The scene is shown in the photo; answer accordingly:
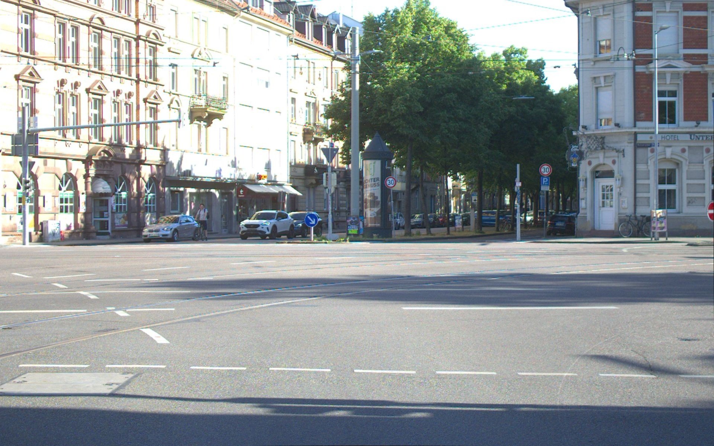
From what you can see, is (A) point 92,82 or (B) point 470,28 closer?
(A) point 92,82

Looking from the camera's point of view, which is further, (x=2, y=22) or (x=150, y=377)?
(x=2, y=22)

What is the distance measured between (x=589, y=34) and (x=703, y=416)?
5248cm

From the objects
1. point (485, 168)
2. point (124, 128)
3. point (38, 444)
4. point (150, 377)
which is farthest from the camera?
point (485, 168)

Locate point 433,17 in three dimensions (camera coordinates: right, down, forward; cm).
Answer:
(434, -1098, 6988)

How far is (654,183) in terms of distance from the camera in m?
57.5

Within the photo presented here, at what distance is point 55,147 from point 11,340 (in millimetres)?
51693

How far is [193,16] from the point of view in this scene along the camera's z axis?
260 ft

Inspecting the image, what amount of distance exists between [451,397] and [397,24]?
5968cm

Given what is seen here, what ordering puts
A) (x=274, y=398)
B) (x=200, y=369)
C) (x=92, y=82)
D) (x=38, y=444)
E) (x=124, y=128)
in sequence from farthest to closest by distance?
(x=124, y=128), (x=92, y=82), (x=200, y=369), (x=274, y=398), (x=38, y=444)

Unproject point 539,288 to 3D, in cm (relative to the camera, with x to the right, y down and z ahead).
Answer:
(300, 113, 2073)

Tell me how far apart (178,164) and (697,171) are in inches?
1276

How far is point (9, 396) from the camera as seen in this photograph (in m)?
9.26

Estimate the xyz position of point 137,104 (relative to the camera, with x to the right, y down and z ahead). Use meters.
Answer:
(-12.35, -6.45, 72.34)

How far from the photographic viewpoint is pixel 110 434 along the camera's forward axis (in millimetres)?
8007

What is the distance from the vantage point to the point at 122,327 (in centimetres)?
1427

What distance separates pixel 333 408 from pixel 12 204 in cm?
5259

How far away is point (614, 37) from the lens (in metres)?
58.8

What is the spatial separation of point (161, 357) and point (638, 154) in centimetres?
4842

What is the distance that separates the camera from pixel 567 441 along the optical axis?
26.6 feet

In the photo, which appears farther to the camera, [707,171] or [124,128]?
[124,128]

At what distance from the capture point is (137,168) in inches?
2825

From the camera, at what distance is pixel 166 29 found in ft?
246
